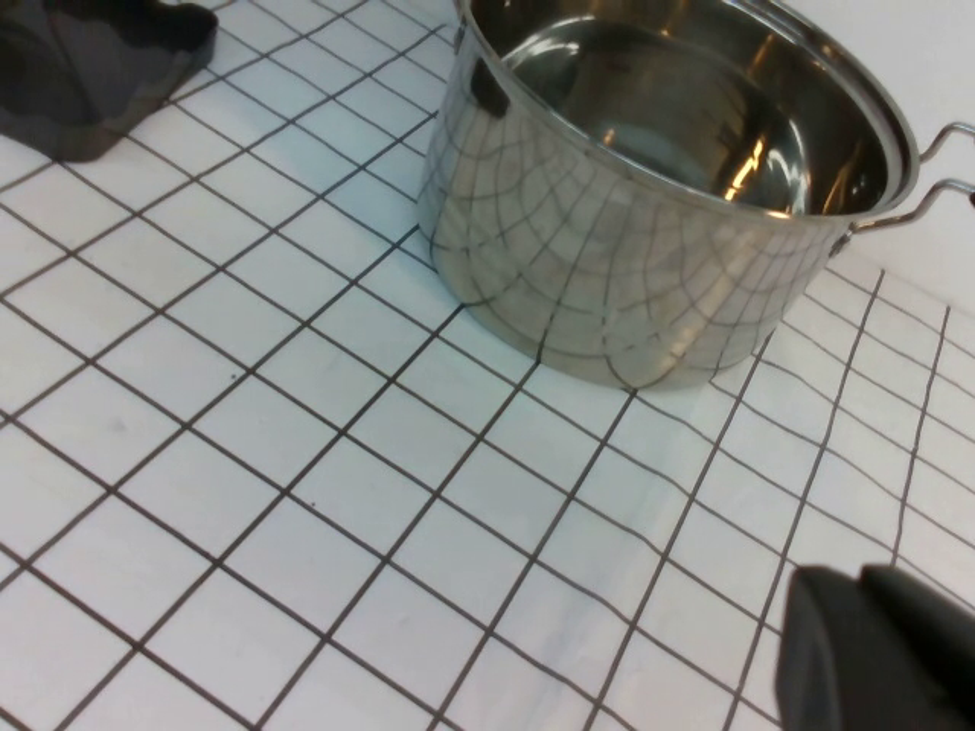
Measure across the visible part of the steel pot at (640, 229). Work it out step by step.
True span ≈ 23.2 cm
Edges: (419, 195), (907, 195)
Span in the image = 907 - 419 = 488 px
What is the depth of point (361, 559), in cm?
36.5
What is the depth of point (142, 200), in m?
0.45
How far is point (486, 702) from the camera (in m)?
0.34
